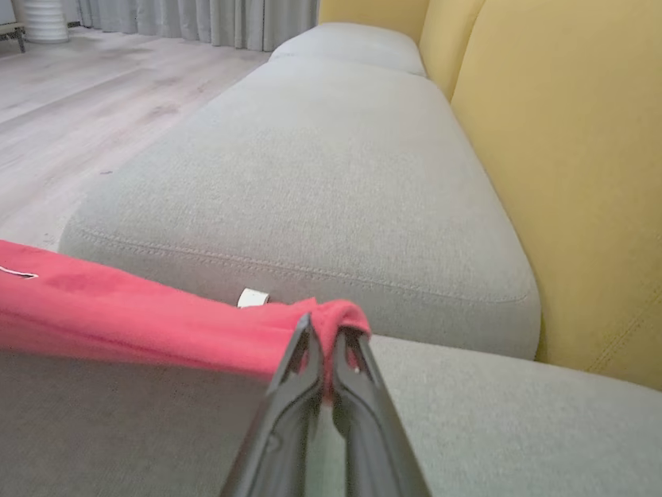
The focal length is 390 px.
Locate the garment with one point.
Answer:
(53,308)

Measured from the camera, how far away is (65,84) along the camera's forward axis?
1.92 meters

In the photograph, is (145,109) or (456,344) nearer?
(456,344)

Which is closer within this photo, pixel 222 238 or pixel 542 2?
pixel 222 238

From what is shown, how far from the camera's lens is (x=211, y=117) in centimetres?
66.5

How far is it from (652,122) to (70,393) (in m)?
0.51

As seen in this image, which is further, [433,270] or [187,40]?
[187,40]

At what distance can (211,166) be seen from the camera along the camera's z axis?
504 millimetres

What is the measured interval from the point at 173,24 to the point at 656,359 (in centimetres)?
369.9

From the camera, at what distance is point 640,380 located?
372 millimetres

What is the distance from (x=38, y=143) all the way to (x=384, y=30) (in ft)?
5.51

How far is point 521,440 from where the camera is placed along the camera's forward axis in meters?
0.22

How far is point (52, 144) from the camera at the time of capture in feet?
4.44

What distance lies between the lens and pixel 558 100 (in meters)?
0.57

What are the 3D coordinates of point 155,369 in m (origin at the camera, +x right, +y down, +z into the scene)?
(-0.103, 0.071, 0.221)

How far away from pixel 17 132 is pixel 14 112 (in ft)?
0.79

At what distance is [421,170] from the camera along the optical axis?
58.7 cm

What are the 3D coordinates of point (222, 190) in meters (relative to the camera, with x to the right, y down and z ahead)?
(-0.126, -0.066, 0.462)
